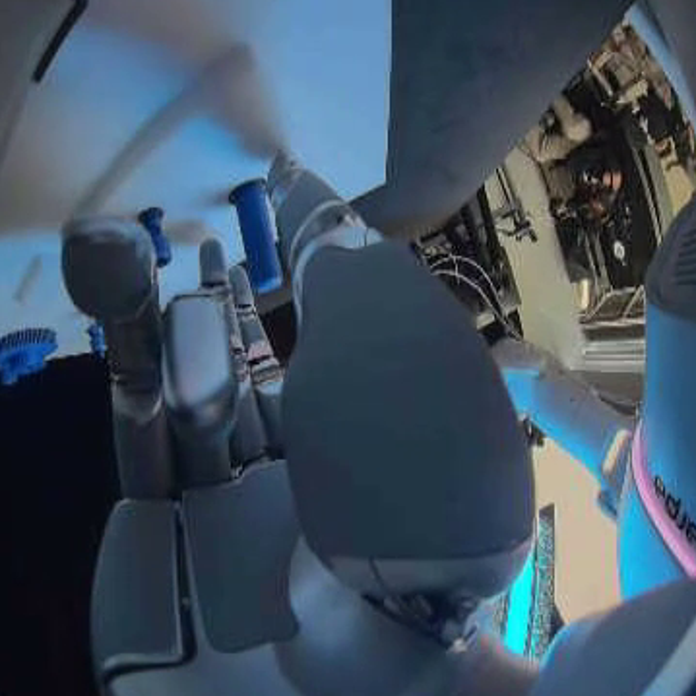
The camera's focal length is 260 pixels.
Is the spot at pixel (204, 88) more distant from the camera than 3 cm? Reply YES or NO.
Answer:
YES
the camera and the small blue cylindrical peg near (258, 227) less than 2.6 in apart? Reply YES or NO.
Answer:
NO
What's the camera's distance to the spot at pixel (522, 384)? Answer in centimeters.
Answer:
45.6 cm
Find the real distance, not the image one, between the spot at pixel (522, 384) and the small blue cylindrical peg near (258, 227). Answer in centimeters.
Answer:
52.4 cm
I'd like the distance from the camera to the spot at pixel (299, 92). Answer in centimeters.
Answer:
8.1 cm
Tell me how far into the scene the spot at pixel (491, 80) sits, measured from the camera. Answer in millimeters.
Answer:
122 mm
